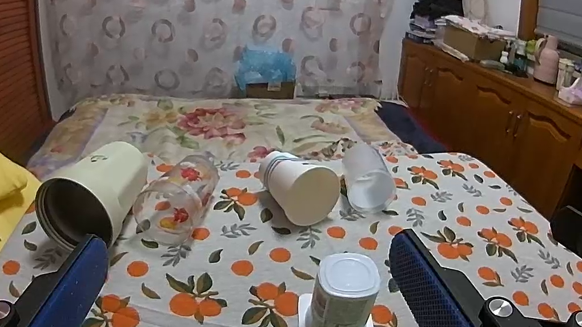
Sweeping across the picture rightward, which of the white paper cup @ (299, 185) or the cream tumbler gets touched last?
the white paper cup
When handing tools across in bottom-to-top image order, which of the cream tumbler or the small green-and-white cup @ (344, 293) passes over last?
the cream tumbler
To crop away whatever lies beyond the cream tumbler, on the side opposite the white paper cup @ (299, 185), which edge of the image would you trim, left or right?
left
Treated as a south-up map, would the small green-and-white cup @ (344, 293) lie to the north of the cream tumbler?
yes
